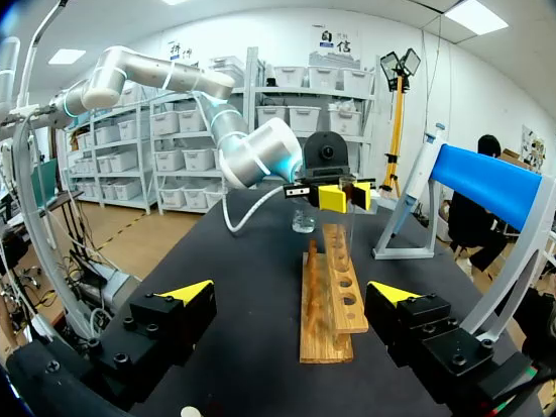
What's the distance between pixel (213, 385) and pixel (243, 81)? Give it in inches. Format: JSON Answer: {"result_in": 91.7}
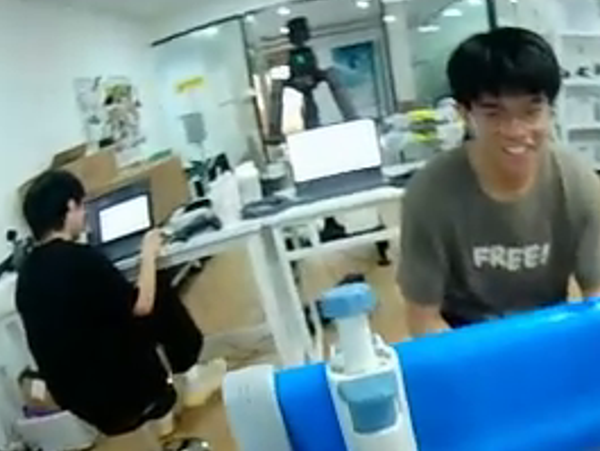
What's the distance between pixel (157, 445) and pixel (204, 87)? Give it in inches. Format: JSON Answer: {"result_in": 184.2}
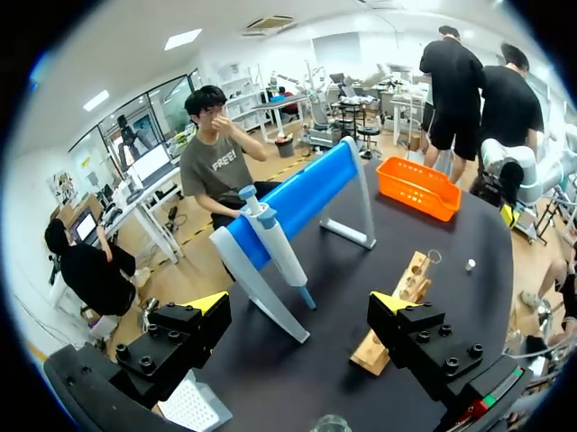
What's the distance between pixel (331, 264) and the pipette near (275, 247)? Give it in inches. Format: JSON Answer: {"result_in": 10.9}
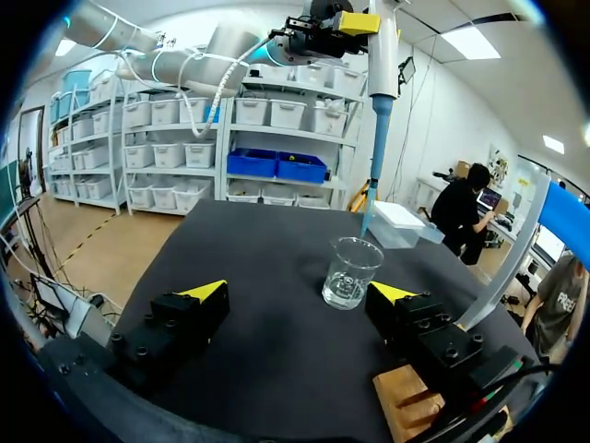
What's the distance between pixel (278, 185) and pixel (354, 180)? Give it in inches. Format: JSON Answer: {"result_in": 36.4}
